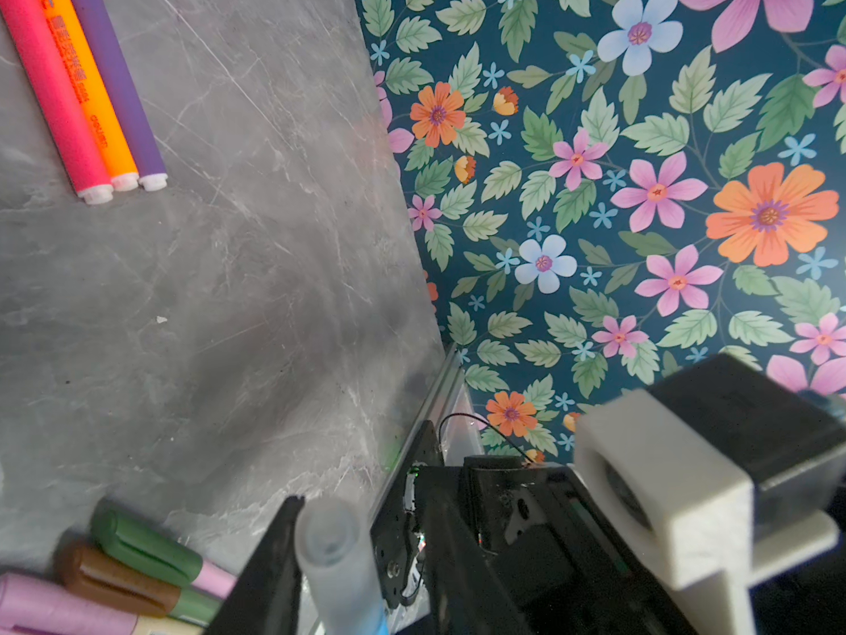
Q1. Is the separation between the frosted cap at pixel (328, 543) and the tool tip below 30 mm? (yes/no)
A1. yes

